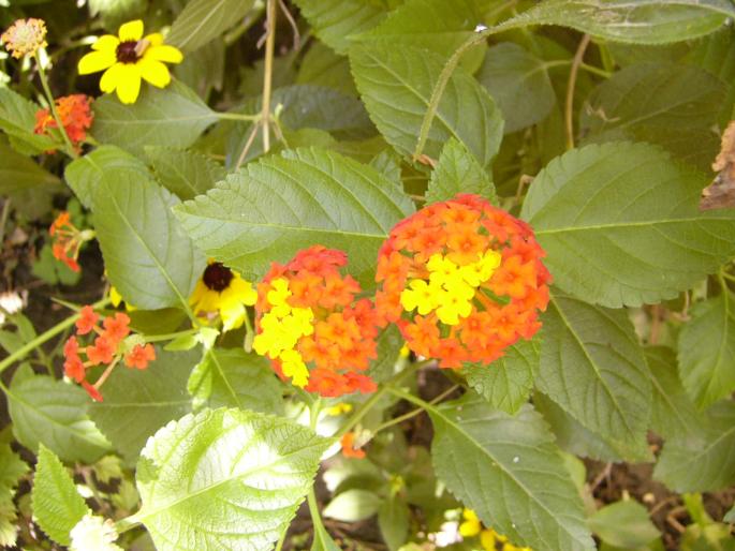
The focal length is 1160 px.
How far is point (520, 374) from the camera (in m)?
0.32
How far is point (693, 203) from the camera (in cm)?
31.9
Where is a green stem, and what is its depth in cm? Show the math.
Position in the image: (441, 89)
Endpoints: (413, 159), (472, 34)
Size in the image = √((472 − 413)² + (159 − 34)²) = 138 px
True size ≈ 3.6 cm
Distance from the camera = focal length × true size ÷ size in the image = 1160 × 3.6 ÷ 138 = 30.3 cm
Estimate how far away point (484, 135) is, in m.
0.36
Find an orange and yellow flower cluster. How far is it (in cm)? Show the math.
Position in the image: (461, 282)
Endpoints: (376, 276), (547, 286)
Size in the image = √((547 − 376)² + (286 − 276)²) = 171 px
True size ≈ 4.4 cm
Distance from the camera = focal length × true size ÷ size in the image = 1160 × 4.4 ÷ 171 = 29.8 cm
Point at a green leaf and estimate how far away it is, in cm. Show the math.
Position in the image: (295, 211)
Endpoints: (181, 220), (411, 203)
Size in the image = √((411 − 181)² + (220 − 203)²) = 231 px
True size ≈ 6.5 cm
Distance from the camera = focal length × true size ÷ size in the image = 1160 × 6.5 ÷ 231 = 32.6 cm
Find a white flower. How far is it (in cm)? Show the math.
Position in the image: (93, 535)
Endpoints: (69, 534), (116, 535)
Size in the image = √((116 − 69)² + (535 − 534)²) = 47 px
True size ≈ 1.2 cm
Distance from the camera = focal length × true size ÷ size in the image = 1160 × 1.2 ÷ 47 = 29.6 cm
